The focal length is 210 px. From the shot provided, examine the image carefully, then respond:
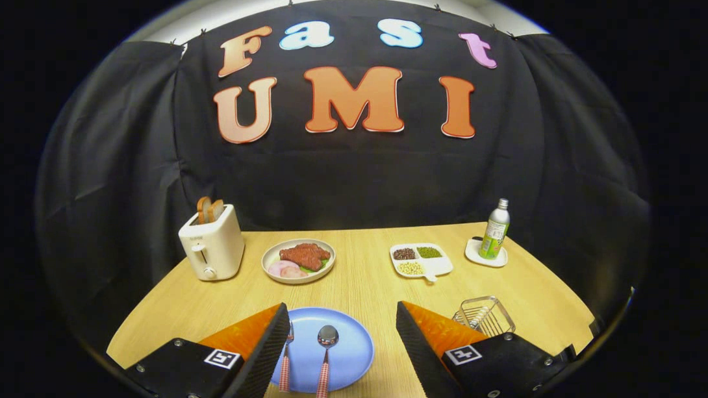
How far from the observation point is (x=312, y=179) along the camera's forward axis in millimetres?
770

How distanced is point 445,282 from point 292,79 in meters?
0.876

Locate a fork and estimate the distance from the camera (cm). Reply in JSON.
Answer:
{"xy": [286, 365], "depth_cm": 20.3}

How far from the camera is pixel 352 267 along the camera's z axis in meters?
0.513

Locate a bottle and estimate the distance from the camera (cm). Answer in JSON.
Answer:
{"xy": [495, 230], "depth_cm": 46.8}

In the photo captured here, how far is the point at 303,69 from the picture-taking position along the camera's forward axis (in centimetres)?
63.1

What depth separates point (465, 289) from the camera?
39.3cm

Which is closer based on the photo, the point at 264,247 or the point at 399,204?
the point at 264,247

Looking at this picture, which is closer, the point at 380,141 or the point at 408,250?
the point at 408,250

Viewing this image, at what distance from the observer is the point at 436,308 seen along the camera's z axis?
350 mm

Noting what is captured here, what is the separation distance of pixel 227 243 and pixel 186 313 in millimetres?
226

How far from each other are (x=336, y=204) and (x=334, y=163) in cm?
17.7

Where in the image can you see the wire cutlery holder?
[484, 315]

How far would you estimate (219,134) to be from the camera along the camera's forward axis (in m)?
0.697

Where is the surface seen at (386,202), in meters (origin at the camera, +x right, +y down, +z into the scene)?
(0.125, 0.016, 0.806)

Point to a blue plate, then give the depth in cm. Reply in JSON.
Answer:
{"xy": [346, 354], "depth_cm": 24.7}

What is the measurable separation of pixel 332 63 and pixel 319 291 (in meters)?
0.836

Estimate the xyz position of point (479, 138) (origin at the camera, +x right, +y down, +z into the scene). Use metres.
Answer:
(0.512, -0.297, 0.734)

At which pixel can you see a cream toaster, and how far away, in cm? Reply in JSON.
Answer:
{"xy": [211, 242], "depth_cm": 38.9}

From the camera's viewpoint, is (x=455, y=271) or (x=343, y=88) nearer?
(x=455, y=271)

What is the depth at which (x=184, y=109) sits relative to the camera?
64.1 centimetres

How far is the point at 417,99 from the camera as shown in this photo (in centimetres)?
68.4
